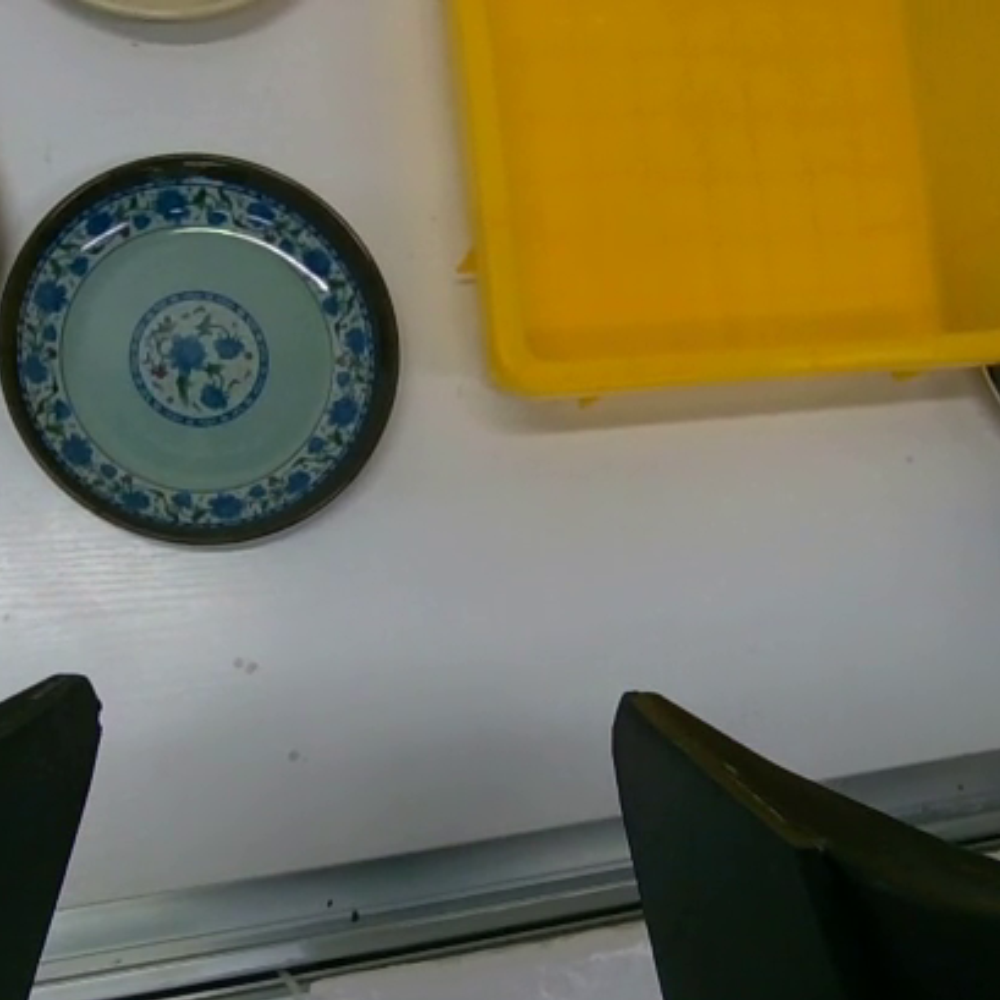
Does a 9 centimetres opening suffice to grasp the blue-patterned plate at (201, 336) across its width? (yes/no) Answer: no
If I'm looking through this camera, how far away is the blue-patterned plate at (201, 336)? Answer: The camera is 37.8 centimetres from the blue-patterned plate at (201, 336).
